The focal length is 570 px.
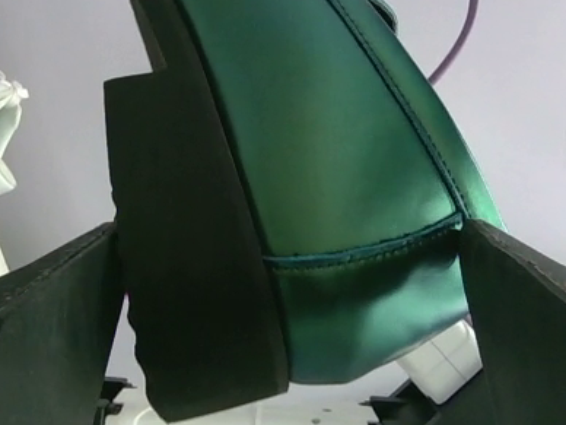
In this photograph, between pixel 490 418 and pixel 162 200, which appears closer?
pixel 162 200

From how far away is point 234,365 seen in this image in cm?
13.2

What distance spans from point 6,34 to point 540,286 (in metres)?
0.695

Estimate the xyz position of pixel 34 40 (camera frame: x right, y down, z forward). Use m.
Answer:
(-0.292, -0.202, 0.652)

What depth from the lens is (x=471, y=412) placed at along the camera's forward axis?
396mm

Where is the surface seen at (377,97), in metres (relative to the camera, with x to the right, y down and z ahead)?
(0.023, -0.028, 0.136)

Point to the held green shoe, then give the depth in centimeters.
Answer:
(324, 130), 13.4 centimeters

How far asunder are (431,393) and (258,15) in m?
0.344

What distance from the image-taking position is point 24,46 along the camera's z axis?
65.2cm

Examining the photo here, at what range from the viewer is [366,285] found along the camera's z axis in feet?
0.440

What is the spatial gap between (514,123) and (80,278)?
688 millimetres

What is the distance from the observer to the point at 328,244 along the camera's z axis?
0.432 feet

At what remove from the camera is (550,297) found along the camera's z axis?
0.095 m

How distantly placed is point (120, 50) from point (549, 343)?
0.650 m

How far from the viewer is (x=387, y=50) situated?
5.51 inches

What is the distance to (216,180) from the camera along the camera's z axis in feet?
0.434

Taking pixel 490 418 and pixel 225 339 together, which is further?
pixel 490 418

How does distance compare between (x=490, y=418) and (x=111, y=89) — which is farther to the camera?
(x=490, y=418)
